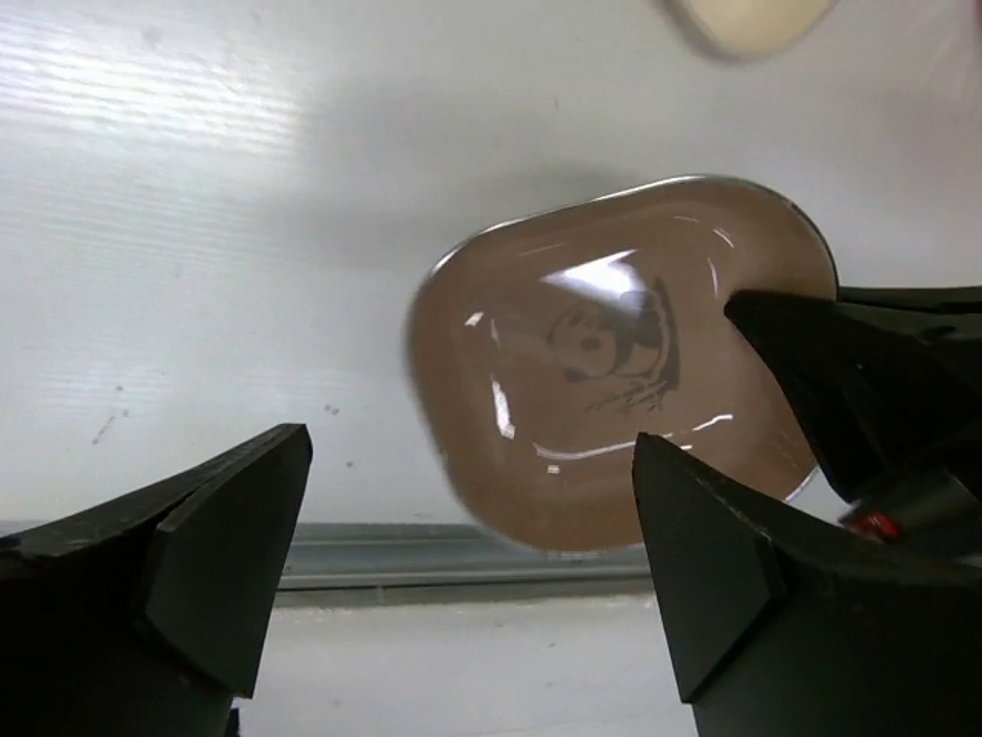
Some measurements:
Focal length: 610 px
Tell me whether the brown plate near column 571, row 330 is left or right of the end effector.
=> right
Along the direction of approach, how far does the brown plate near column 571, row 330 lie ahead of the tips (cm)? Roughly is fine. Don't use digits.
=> eight centimetres
